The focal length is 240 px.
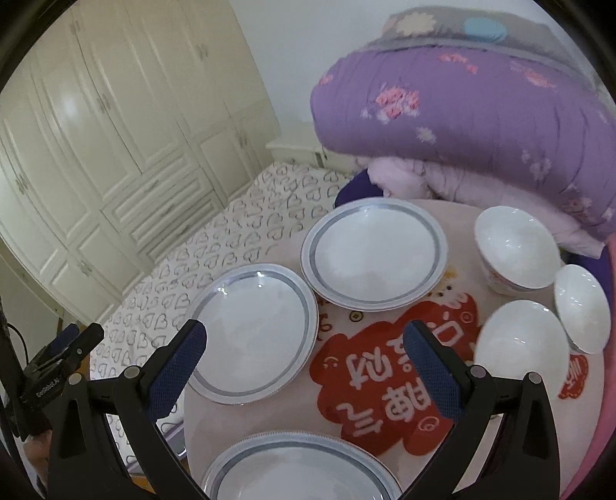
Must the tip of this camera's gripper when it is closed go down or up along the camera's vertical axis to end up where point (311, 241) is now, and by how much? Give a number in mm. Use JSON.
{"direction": "up", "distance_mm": 53}

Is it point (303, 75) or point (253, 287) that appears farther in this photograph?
point (303, 75)

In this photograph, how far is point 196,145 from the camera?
150.7cm

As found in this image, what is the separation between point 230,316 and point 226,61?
1.922 metres

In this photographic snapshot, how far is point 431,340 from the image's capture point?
3.21 inches

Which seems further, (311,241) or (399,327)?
(311,241)

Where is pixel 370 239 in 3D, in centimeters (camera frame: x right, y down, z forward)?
(10.4, -2.0, 35.1)

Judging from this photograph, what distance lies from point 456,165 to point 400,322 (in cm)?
44.4

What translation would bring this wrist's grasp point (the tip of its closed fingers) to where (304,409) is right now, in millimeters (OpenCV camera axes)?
(1, 130, 84)

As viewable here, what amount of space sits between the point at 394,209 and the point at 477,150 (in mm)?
272

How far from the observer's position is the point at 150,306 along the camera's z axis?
105.5 cm

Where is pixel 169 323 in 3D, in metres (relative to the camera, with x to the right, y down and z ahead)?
(-0.613, 0.328, 0.935)

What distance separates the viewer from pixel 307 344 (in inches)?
9.52

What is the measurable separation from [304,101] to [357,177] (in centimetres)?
122.4

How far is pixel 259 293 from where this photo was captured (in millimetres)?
343

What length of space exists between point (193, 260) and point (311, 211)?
689mm

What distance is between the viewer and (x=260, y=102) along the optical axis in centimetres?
168.5

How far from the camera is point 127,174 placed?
4.044 feet

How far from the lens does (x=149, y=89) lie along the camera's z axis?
1.069 metres

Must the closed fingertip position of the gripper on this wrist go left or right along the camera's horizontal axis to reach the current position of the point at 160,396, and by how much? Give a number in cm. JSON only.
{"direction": "left", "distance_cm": 5.1}

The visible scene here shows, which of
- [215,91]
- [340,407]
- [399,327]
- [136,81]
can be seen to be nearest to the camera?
[340,407]

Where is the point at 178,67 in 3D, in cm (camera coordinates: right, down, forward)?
(-88.0, -131.6, 112.1)

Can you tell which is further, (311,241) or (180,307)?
(180,307)

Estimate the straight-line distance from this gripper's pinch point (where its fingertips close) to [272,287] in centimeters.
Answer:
21.9

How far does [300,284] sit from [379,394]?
16.6cm

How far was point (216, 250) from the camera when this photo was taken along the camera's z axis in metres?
1.191

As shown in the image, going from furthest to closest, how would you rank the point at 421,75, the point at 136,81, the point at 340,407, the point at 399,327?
the point at 136,81 > the point at 421,75 > the point at 399,327 > the point at 340,407
